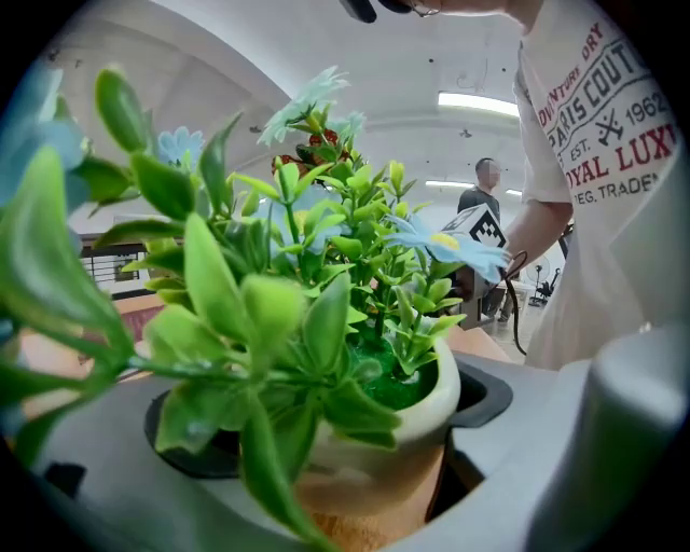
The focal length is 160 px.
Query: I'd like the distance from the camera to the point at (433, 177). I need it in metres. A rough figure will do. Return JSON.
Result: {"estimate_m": 3.66}
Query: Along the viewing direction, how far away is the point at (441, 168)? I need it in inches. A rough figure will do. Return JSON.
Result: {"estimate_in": 129}
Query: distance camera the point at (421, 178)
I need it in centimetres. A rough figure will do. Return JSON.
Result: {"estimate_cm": 385}
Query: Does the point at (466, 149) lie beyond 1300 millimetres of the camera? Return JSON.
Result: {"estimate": true}
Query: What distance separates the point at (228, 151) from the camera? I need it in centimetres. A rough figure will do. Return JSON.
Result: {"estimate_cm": 281}
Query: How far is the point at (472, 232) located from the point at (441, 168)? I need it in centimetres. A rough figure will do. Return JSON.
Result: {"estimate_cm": 474}
